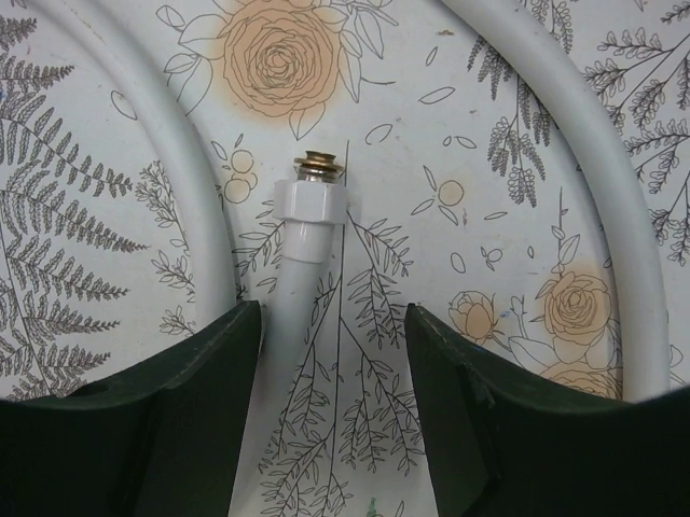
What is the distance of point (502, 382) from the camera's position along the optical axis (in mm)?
80

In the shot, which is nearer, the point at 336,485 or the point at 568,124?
the point at 568,124

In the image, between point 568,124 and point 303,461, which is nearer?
point 568,124

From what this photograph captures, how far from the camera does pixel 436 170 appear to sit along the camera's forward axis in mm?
152

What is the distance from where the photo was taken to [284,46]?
0.481 feet

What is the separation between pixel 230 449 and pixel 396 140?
11.3 centimetres

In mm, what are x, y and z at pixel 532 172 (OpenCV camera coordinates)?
(71, -32, 152)

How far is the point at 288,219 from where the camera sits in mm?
138

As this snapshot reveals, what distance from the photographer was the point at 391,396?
16.1 cm

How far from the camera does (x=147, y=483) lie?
65 millimetres

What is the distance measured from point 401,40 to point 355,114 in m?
0.030

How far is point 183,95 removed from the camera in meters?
0.148

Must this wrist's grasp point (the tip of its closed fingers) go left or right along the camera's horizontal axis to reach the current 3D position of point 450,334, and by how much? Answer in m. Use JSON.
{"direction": "right", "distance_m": 0.031}

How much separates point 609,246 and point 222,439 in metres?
0.144

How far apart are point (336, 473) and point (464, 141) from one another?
134mm

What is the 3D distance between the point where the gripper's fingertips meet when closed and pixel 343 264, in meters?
0.019

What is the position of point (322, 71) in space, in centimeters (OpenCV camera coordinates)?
(-0.5, -6.7, 14.8)

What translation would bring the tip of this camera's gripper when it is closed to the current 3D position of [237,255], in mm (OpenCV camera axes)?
(-34, -20, 4)

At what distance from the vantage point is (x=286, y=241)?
0.143 metres

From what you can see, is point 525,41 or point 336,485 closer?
point 525,41

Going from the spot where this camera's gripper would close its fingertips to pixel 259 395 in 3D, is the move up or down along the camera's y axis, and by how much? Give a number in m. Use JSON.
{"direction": "down", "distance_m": 0.031}

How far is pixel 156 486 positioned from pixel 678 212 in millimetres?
187

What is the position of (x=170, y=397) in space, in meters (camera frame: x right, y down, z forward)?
(-0.029, 0.023, 0.073)

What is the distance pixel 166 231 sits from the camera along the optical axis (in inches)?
6.02

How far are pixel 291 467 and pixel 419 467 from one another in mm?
50
